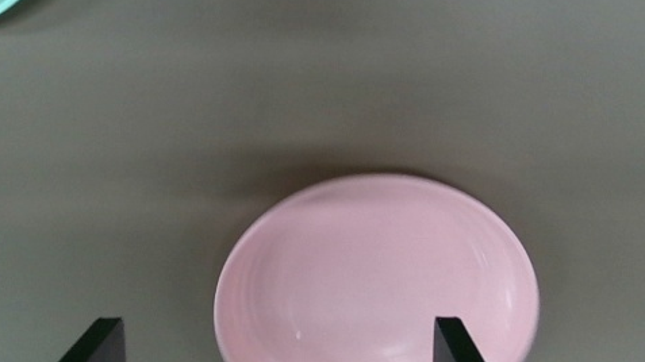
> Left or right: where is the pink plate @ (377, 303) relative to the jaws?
That's right.
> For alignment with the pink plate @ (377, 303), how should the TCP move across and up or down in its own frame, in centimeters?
It's 5.2 cm to the right and 6.5 cm down.
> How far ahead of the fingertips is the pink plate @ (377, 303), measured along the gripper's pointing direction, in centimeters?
That'd be 17.2 cm.
